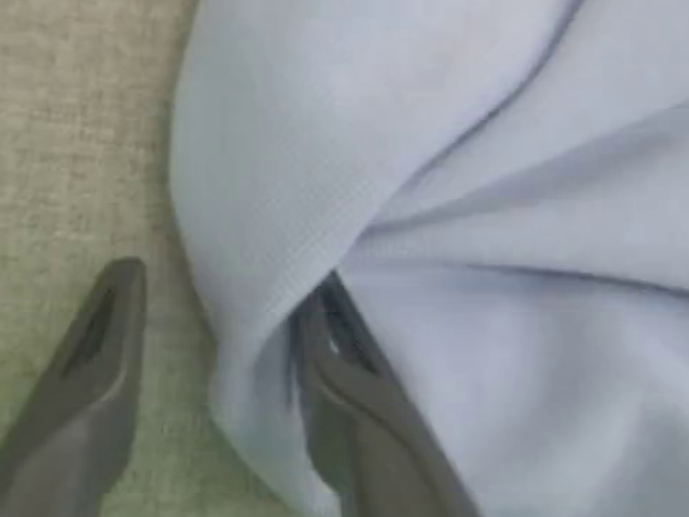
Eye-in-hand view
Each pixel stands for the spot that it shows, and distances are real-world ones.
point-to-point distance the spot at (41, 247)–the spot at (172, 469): 41 millimeters
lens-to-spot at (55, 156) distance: 104 millimeters
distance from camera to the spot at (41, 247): 101 millimeters
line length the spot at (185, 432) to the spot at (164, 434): 3 millimeters
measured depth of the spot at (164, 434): 108 millimeters
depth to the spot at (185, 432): 110 millimeters
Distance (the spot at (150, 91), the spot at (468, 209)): 57 millimeters
